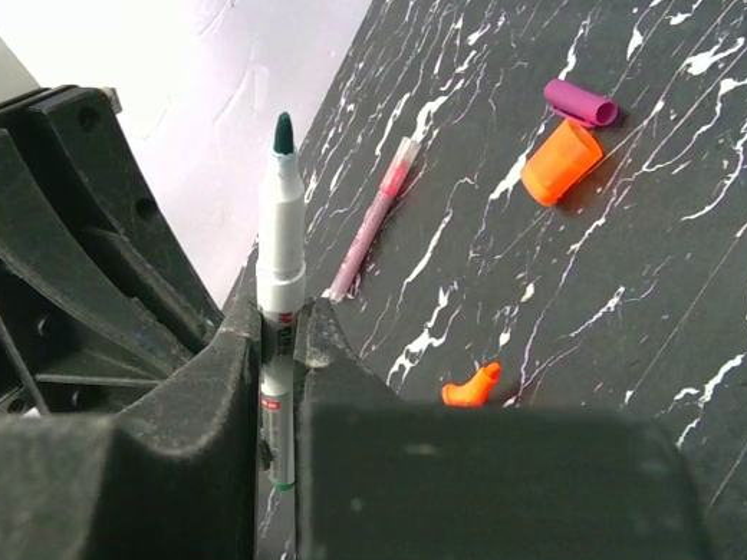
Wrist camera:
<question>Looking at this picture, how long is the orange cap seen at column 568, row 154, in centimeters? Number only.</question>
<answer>3.4</answer>
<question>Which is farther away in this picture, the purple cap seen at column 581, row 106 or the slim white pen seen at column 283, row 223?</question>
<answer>purple cap</answer>
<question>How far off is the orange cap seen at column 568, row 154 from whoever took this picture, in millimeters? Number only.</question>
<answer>257</answer>
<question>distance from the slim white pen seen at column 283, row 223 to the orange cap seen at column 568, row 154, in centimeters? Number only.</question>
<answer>18.2</answer>
